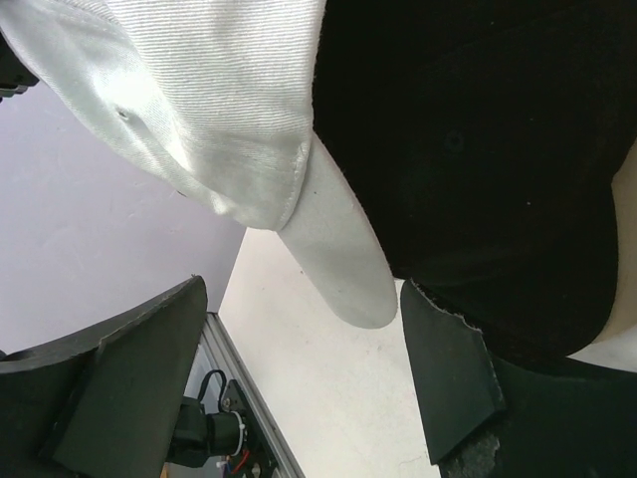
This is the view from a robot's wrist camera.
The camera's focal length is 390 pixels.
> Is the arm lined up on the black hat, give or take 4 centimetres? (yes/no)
no
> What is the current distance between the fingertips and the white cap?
7.9 centimetres
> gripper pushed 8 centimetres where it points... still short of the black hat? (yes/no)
no
